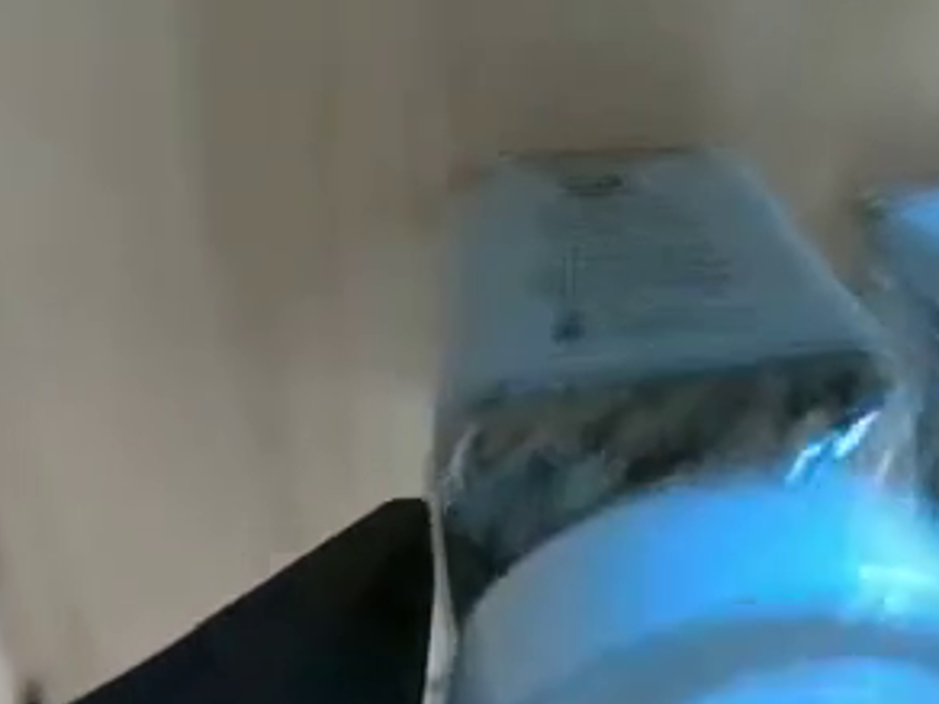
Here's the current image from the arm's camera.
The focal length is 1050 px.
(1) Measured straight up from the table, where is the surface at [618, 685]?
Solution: Approximately 0.105 metres
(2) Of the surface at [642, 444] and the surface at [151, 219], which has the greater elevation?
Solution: The surface at [642, 444]
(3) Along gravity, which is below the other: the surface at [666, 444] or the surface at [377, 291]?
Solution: The surface at [377, 291]
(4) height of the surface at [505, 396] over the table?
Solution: Approximately 0.070 metres
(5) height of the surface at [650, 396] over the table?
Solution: Approximately 0.074 metres
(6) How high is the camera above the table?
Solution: Approximately 0.153 metres
